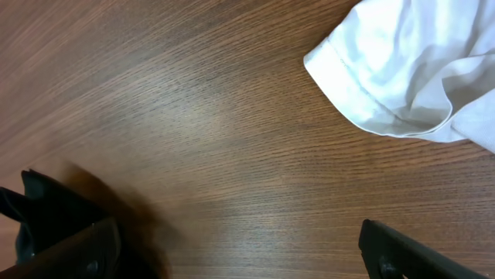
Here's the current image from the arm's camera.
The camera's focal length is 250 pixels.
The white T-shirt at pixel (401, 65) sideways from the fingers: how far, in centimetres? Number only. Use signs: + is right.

10.0

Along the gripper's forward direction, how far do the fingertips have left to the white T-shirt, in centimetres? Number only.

9.4

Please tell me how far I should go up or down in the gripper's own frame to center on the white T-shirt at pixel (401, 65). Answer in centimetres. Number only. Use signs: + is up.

4.8

